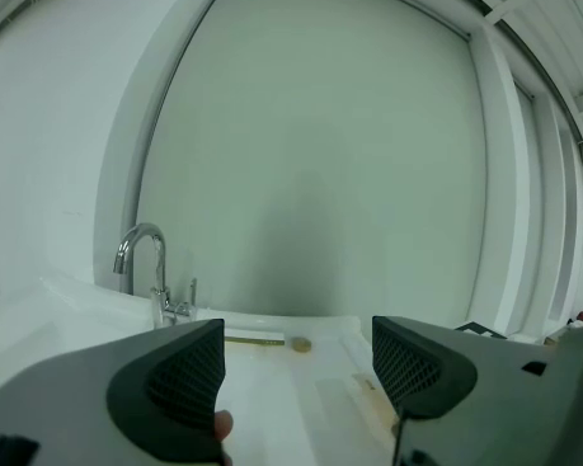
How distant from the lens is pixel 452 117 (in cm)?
64.4

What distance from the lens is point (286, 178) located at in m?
0.59

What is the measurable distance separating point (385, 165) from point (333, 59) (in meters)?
0.47

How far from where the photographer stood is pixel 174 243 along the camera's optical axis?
0.57 meters

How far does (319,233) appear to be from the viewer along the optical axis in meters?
0.62

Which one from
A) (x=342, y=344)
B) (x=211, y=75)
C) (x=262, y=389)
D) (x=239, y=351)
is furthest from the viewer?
(x=211, y=75)

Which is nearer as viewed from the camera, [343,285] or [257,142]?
[257,142]

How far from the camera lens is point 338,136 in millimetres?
599

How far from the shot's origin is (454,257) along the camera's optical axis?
697mm

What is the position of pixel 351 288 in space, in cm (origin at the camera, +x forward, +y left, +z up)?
(64.9, -21.0, -20.1)

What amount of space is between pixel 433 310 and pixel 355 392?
2.188 feet

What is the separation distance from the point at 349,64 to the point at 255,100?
1.356 feet

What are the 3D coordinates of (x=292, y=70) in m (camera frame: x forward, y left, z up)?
(0.562, 0.006, 0.587)

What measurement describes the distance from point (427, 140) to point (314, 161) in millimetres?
516

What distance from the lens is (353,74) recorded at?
0.58 m

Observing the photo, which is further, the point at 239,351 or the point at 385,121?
the point at 385,121

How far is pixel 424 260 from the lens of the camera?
676 mm

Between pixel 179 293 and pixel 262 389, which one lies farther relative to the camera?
pixel 179 293

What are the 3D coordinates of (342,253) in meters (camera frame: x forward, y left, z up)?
(0.634, -0.172, -0.070)

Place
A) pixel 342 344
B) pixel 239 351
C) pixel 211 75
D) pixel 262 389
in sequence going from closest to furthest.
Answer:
pixel 262 389, pixel 239 351, pixel 342 344, pixel 211 75

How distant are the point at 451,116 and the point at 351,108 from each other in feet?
1.83

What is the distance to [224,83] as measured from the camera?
0.55m

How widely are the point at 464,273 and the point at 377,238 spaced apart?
0.56m
